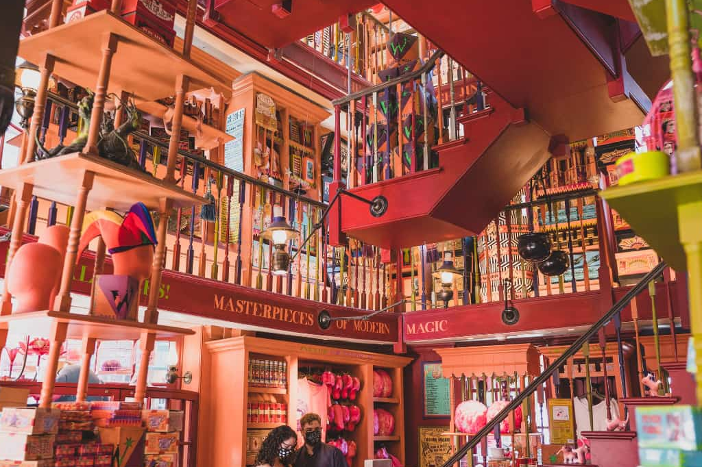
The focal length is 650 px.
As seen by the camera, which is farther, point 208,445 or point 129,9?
point 208,445

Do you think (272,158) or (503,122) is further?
(272,158)

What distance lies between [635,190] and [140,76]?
7.57ft

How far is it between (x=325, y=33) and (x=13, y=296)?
7.42m

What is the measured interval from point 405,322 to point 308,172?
2.92m

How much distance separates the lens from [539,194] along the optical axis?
367 inches

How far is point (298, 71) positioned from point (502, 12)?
16.8 ft

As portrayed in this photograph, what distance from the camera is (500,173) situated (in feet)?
17.2

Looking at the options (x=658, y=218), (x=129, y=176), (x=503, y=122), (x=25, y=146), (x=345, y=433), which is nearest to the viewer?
(x=658, y=218)

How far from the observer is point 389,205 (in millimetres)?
5309

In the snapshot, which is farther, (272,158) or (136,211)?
(272,158)

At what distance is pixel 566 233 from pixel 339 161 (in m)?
4.80

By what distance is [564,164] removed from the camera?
392 inches

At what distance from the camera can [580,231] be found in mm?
9602

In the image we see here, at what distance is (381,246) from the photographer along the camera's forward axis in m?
6.12

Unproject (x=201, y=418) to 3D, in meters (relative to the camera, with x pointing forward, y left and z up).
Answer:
(6.61, 1.51, -1.87)

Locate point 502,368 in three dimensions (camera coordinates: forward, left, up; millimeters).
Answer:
(7015, -1634, -1456)

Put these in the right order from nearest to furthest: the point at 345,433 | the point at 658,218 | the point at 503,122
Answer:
the point at 658,218 → the point at 503,122 → the point at 345,433

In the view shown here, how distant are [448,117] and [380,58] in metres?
3.80

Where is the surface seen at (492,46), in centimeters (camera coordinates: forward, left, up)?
(398, -86, 114)

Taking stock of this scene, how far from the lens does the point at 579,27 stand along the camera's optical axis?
12.3ft

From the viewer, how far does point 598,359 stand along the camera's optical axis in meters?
7.81

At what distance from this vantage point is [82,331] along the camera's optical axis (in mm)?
2562
